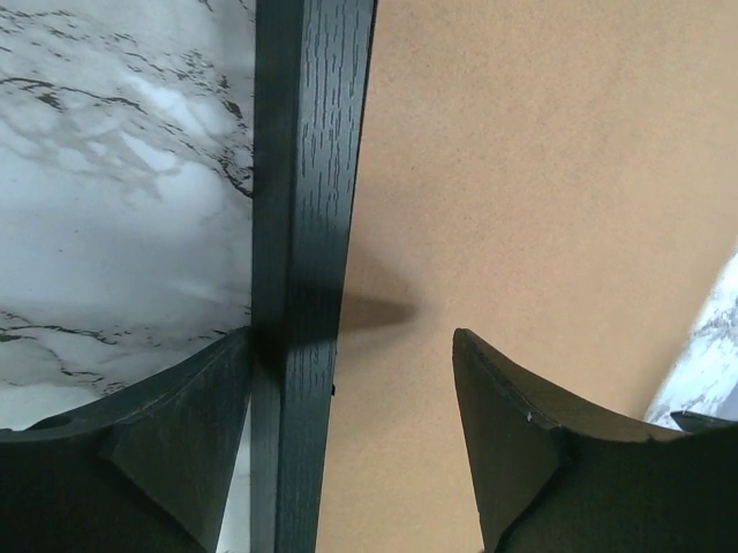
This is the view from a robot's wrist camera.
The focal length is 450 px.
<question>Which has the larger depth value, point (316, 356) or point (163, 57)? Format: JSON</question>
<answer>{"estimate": "point (316, 356)"}</answer>
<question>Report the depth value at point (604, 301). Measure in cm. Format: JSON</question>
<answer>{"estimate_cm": 24.8}</answer>
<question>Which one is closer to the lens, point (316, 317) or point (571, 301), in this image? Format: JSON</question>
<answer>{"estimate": "point (316, 317)"}</answer>
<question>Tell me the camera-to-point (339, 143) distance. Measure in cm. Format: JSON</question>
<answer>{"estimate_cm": 10.9}</answer>
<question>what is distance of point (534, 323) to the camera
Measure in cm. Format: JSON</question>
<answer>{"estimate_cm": 22.0}</answer>
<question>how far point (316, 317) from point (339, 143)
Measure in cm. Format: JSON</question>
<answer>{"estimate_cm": 4.7}</answer>
